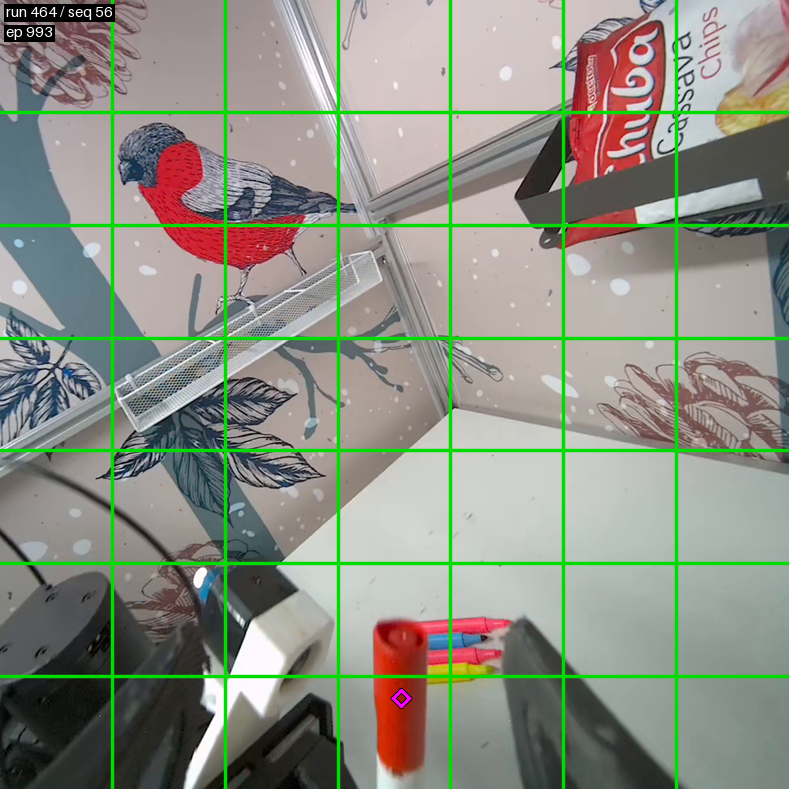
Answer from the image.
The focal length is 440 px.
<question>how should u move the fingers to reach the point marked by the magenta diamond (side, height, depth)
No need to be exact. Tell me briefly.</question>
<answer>Looks like 1 cm to the right, 5 cm down and 2 cm forward.</answer>
